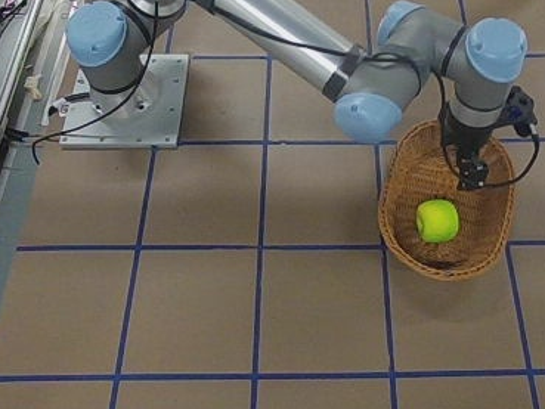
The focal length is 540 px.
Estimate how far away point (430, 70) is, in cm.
71.0
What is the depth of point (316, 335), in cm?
98.0
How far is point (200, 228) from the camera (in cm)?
108.6
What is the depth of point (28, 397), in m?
0.931
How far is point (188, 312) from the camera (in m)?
1.003
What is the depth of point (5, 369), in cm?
95.2
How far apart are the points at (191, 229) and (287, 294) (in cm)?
23.7
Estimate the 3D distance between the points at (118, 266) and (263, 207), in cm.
30.1
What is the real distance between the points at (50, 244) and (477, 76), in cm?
86.1
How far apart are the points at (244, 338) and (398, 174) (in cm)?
43.2
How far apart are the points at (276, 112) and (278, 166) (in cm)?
14.0
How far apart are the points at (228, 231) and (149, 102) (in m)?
0.347
